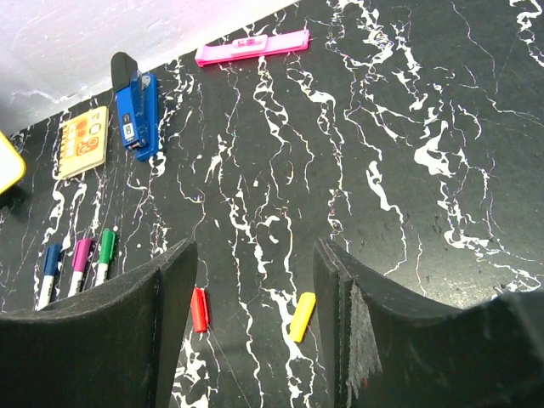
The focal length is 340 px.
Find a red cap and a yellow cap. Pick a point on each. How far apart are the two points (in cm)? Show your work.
Red cap: at (199, 309), depth ≈ 31.6 cm
Yellow cap: at (302, 316), depth ≈ 28.0 cm
Difference in the image plane ≈ 9.4 cm
Depth difference = 31.6 − 28.0 = 3.6 cm
Total distance = √(difference in the image plane² + depth difference²) = √(9.4² + 3.6²) = 10.1 cm
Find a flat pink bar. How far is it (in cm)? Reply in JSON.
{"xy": [252, 48], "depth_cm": 42.8}
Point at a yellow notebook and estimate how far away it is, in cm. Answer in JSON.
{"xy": [83, 142], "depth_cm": 48.0}
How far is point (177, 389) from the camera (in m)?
0.303
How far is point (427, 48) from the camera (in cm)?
34.8
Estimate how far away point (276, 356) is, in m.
0.284
